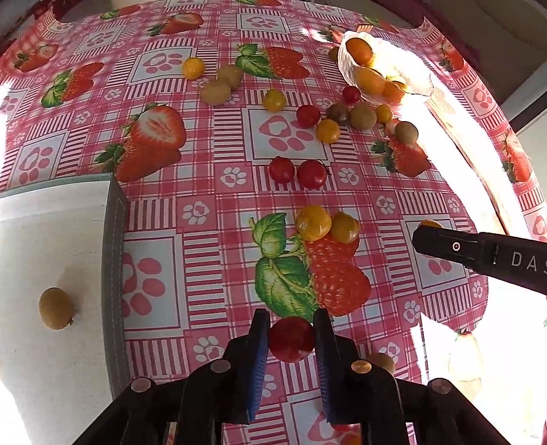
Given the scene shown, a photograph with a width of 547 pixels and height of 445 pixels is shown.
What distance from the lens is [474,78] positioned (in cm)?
31.2

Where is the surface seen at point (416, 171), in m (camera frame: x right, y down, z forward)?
(0.147, -0.056, 0.241)

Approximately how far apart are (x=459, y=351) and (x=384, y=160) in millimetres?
198

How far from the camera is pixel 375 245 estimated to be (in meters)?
0.197

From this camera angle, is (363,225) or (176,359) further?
(363,225)

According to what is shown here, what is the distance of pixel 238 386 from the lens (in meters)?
0.070

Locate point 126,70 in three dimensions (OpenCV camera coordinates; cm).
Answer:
(-17.3, -18.1, 23.4)

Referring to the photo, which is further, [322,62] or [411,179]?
[322,62]

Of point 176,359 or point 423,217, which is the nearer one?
point 176,359

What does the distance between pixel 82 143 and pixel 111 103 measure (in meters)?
0.053

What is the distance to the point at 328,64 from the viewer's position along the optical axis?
0.955 feet

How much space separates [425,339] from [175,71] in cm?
35.6

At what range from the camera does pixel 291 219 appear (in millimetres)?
193

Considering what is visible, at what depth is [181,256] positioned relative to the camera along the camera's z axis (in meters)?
0.168

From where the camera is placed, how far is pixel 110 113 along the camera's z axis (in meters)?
0.207

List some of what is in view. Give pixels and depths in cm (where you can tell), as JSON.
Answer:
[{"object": "single green-brown fruit", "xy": [55, 308]}, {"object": "red tomato", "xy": [291, 338], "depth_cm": 10.7}, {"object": "checked desk", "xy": [212, 163], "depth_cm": 20.0}]

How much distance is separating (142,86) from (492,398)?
1.630 ft

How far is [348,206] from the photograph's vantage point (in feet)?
0.678
